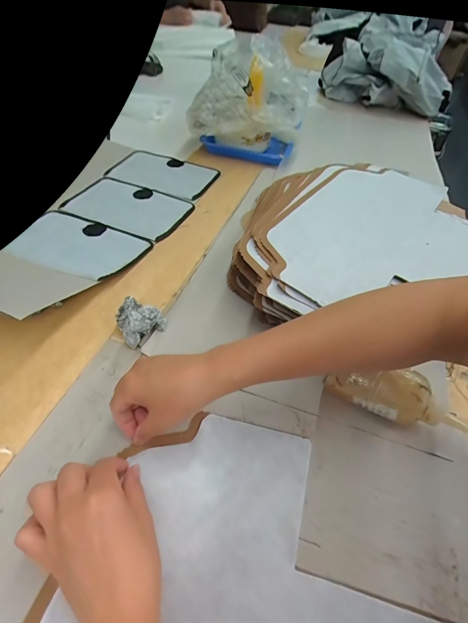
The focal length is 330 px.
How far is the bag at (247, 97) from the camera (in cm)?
70.4
